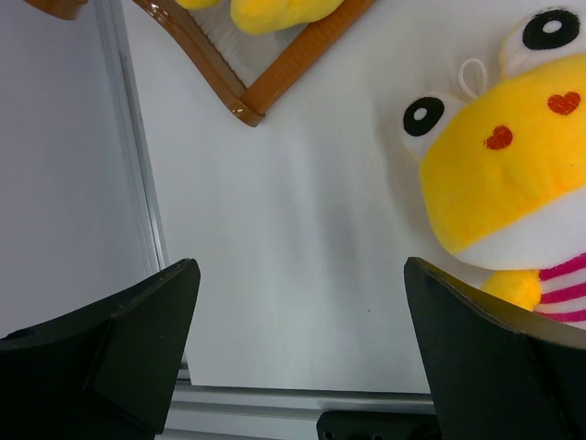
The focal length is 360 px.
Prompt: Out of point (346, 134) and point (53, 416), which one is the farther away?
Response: point (346, 134)

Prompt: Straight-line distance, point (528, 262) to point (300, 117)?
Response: 18.2cm

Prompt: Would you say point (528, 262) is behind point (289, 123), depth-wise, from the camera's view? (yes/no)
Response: no

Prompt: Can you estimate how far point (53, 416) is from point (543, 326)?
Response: 10.0cm

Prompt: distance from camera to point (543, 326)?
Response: 7.5cm

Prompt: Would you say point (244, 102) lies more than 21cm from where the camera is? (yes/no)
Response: yes

